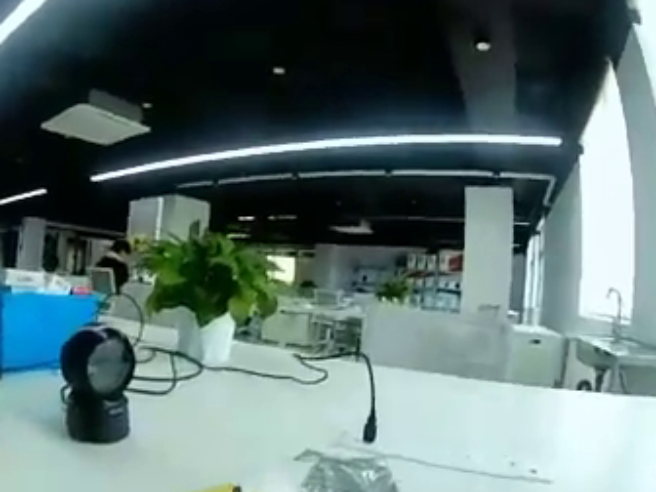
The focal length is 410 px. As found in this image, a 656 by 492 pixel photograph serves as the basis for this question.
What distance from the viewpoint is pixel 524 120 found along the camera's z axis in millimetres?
3565

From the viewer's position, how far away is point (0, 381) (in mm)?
494

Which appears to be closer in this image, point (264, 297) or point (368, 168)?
point (264, 297)

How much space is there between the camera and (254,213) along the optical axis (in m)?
5.53

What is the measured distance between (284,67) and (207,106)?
1019mm

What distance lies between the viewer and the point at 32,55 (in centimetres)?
259.8

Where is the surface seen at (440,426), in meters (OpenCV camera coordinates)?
(0.185, 0.275, 0.591)

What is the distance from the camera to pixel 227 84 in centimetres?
344.8

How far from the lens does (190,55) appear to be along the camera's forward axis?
297.6 centimetres

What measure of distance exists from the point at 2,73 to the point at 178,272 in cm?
363.0

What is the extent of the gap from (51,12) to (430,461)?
3.35 metres

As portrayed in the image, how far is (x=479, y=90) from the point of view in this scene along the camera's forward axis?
3242 mm

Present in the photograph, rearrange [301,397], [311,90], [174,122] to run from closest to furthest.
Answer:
[301,397], [311,90], [174,122]

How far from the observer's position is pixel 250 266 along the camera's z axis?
0.92 metres

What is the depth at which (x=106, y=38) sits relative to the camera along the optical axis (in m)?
2.60

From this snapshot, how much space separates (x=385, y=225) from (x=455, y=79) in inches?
99.57

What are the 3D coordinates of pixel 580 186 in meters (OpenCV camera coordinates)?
(2.680, -0.687, 3.758)

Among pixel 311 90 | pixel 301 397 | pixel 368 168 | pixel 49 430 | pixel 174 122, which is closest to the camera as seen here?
pixel 49 430

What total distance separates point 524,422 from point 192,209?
5.02 meters

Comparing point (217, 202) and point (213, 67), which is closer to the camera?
point (213, 67)

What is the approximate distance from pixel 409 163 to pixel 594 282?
2553 mm

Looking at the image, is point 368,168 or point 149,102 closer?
point 149,102

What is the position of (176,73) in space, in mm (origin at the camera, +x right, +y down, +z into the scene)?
(-1248, -1542, 3219)
